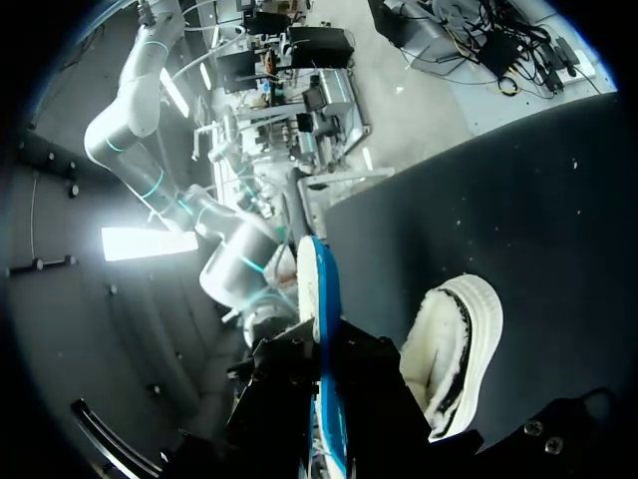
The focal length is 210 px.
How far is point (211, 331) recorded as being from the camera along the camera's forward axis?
13.761 feet

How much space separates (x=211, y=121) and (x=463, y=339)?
614.8 cm

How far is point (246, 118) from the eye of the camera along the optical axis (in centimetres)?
163.7

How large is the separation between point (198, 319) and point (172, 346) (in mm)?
1241

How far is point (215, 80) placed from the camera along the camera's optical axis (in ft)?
11.530

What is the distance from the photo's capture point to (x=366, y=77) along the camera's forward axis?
1.292m

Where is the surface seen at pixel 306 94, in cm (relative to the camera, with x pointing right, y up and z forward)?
(-16.7, 132.9, 150.5)

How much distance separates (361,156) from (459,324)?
6.291 feet

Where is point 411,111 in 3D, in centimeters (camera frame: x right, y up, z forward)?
(52.4, 82.1, 102.4)

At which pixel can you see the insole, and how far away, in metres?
[322,289], 0.097 metres

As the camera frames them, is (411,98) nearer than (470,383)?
No

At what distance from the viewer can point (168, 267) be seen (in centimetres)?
306.4

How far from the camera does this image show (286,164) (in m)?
4.404

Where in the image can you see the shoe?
(453, 350)

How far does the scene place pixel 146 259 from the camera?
94.50 inches

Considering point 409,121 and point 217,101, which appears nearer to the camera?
point 409,121

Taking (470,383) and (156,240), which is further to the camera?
(156,240)

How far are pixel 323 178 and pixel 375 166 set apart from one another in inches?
23.24

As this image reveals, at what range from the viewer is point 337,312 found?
0.098 meters
